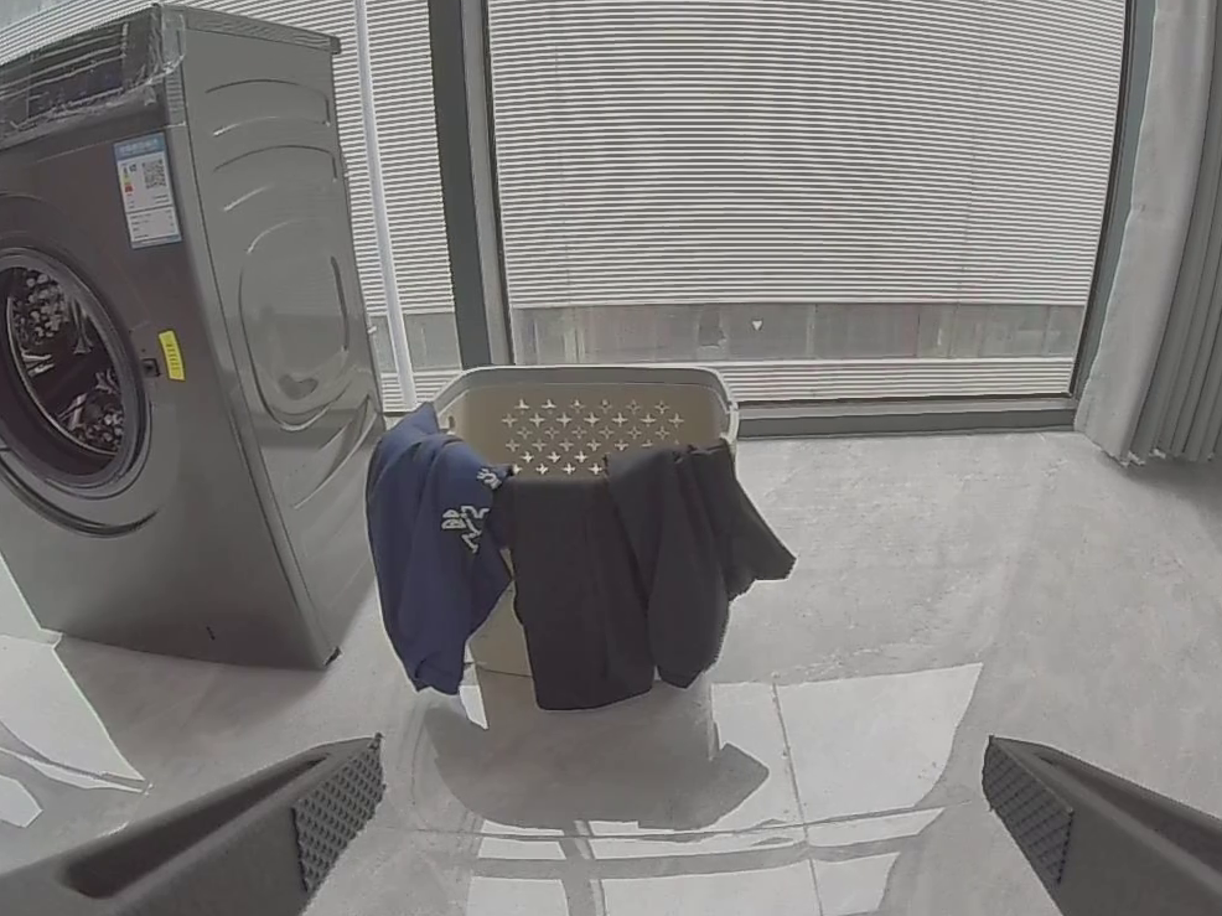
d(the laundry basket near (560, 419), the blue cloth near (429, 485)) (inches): 11.5
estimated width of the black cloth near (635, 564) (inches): 11.8
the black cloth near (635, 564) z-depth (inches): 26.5
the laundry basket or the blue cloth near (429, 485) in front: blue cloth
